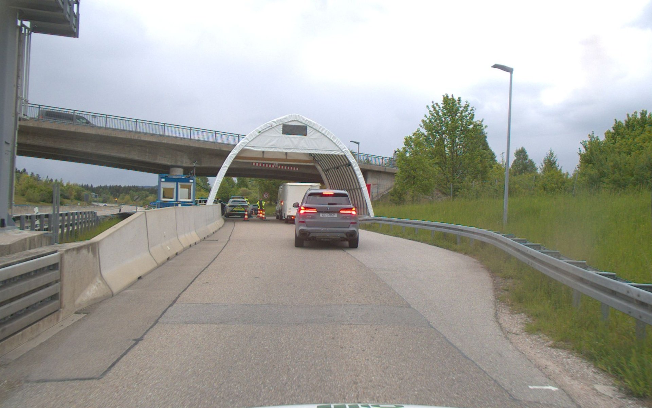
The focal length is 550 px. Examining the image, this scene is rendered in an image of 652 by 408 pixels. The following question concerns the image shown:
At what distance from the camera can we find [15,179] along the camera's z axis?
10937mm

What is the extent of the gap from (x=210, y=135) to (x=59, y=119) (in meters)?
13.0

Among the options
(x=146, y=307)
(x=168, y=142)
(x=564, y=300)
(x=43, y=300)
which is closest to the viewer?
(x=43, y=300)

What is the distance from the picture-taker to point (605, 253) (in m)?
11.2

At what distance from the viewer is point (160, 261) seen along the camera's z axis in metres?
11.9

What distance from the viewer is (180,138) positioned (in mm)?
52318

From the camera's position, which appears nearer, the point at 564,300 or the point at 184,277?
the point at 564,300

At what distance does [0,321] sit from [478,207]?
73.4 ft

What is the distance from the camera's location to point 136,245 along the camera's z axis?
1035 cm

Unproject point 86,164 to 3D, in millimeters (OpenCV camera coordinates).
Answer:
(-25012, -3534, 56051)

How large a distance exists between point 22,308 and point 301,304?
3.64m

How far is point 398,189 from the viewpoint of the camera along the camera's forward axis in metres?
56.1

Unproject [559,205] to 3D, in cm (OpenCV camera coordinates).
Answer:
(862, 16, 2076)

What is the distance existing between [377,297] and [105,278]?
13.6ft

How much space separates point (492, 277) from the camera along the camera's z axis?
10.9 m

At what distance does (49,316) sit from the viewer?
6175 millimetres

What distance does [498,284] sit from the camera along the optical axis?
33.7 ft

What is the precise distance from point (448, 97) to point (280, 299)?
46226 mm

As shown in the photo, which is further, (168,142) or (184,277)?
(168,142)

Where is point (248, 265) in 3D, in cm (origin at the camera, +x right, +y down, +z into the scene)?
(-187, 139, 1234)

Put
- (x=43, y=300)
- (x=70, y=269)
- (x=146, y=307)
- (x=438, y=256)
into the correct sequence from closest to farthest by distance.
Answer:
(x=43, y=300) → (x=70, y=269) → (x=146, y=307) → (x=438, y=256)

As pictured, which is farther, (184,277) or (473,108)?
(473,108)

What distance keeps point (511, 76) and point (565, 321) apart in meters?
15.6
